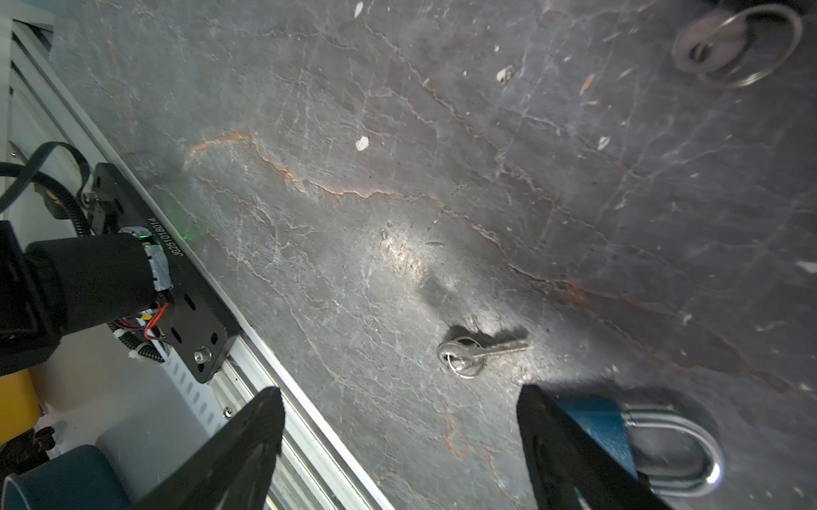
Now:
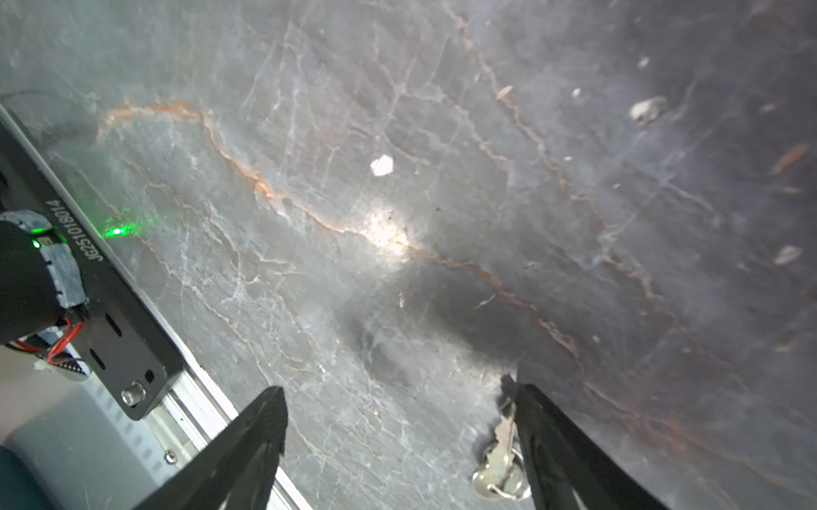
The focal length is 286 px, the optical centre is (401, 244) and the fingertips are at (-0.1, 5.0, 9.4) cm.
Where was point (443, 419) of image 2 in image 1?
[422, 321]
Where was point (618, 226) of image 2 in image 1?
[505, 148]
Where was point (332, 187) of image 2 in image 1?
[333, 165]
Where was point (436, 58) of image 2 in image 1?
[385, 71]
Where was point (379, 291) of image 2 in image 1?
[369, 230]
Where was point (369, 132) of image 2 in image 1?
[352, 124]
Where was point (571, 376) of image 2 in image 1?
[499, 262]
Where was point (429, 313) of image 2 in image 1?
[403, 238]
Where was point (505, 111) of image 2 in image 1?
[428, 93]
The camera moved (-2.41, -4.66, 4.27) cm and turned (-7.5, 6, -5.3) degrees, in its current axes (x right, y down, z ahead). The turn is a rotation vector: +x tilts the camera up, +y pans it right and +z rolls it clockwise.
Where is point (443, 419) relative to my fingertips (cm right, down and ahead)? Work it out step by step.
In image 1: (422, 321)
Lens distortion: small
Without the rotation = (422, 321) rotated by (7.5, -6, 5.3) degrees = (387, 282)
Parallax in y = 282 - 419 = -137 px
Pixels from centre = 282 - 244 = 38 px
Depth = (focal length · move down - pixels from centre · move ahead) / parallax = (286 · (-4.66) - 38 · 4.27) / (-137) = (-1332.76 - 162.26) / (-137) = -1495.02 / (-137) = 10.9 cm
Right of the camera ≈ 1.6 cm
Down from the camera ≈ 6.3 cm
Offset = (right, down, depth) - fingertips = (1.6, 6.3, 10.9) - (-0.1, 5.0, 9.4) = (1.7, 1.3, 1.5) cm
Would the fingertips close on that exact spot? maybe
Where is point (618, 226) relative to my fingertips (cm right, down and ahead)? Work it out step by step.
In image 1: (505, 148)
Lens distortion: small
Without the rotation = (505, 148) rotated by (7.5, -6, 5.3) degrees = (487, 117)
Parallax in x = 487 - 618 = -131 px
Pixels from centre = 487 - 401 = 86 px
Depth = (focal length · move right - pixels from centre · move ahead) / parallax = (286 · (-2.41) - 86 · 4.27) / (-131) = (-689.26 - 367.22) / (-131) = -1056.48 / (-131) = 8.1 cm
Right of the camera = (x - centre x) · depth / focal length = (618 - 401) · 8.1 / 286 = 6.1 cm
Down from the camera = (y - centre y) · depth / focal length = (226 - 244) · 8.1 / 286 = -0.5 cm
Offset = (right, down, depth) - fingertips = (6.1, -0.5, 8.1) - (-0.1, 5.0, 9.4) = (6.2, -5.5, -1.3) cm
Would the fingertips close on that exact spot? no
